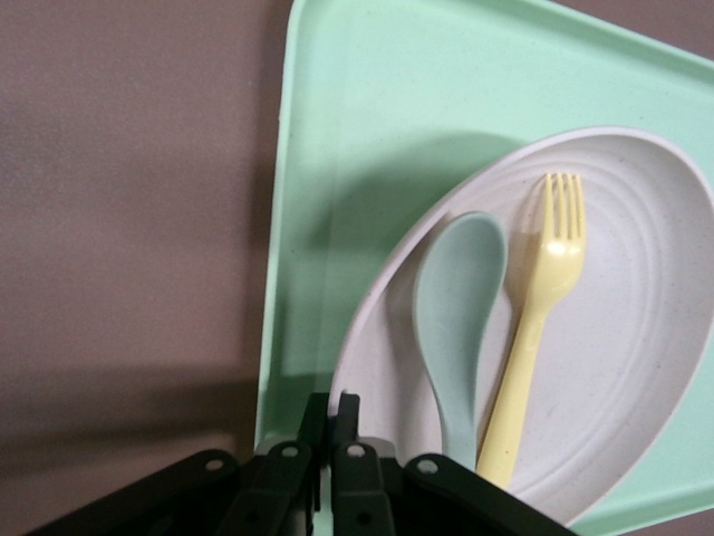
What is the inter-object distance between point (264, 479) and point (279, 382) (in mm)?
65

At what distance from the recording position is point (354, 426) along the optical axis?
0.449 ft

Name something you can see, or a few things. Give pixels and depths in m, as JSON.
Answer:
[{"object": "plate", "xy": [635, 334], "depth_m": 0.203}, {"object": "spoon", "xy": [456, 313], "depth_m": 0.156}]

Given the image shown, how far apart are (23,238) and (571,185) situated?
0.603 ft

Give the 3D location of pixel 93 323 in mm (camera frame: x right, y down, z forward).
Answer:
(-89, 17, 143)

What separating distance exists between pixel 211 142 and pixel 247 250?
0.127ft

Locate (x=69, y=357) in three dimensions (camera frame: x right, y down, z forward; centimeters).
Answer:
(-9.6, 2.8, 14.2)

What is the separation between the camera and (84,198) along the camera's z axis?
0.14 m

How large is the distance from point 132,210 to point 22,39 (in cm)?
5.4

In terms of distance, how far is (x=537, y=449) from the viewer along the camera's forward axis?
0.682 ft

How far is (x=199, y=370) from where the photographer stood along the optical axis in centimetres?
15.8

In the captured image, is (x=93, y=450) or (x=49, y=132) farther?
(x=93, y=450)

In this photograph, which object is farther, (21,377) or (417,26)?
(417,26)

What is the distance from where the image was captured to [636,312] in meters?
0.20

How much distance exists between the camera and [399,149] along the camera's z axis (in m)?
0.17

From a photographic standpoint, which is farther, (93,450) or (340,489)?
(93,450)

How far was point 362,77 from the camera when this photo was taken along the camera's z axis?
0.16m

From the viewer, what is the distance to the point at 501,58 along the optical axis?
176 millimetres
